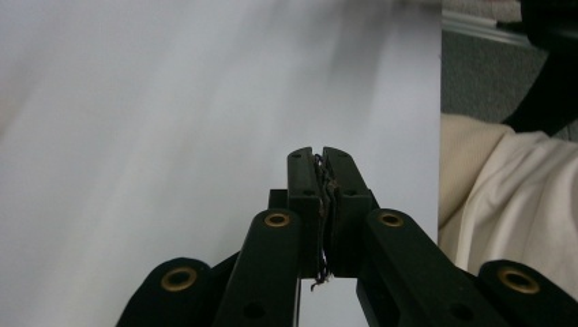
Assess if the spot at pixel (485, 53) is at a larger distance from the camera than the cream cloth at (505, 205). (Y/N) Y
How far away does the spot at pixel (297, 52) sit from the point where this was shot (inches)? 10.3in
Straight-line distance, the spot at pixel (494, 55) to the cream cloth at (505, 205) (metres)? 1.151m
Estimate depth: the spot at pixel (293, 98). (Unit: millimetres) 243mm
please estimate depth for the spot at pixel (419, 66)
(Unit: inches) 10.2in
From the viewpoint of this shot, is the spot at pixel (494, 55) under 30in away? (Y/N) N
